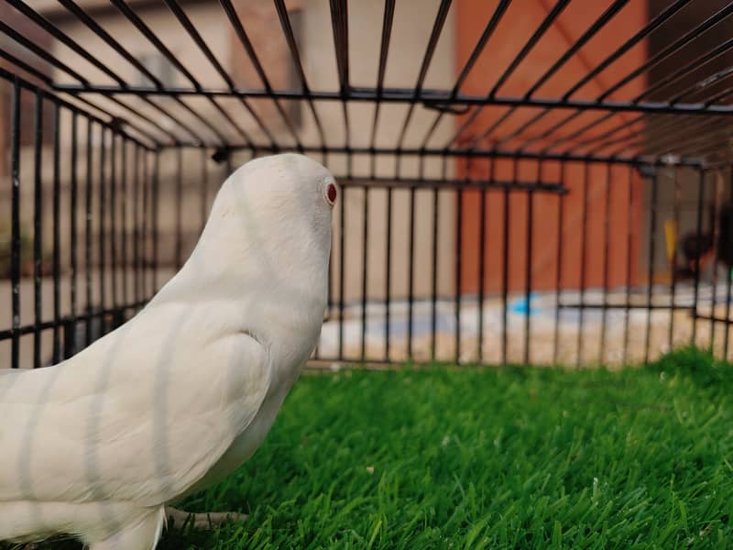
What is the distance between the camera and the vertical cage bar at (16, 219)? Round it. About 40 centimetres.
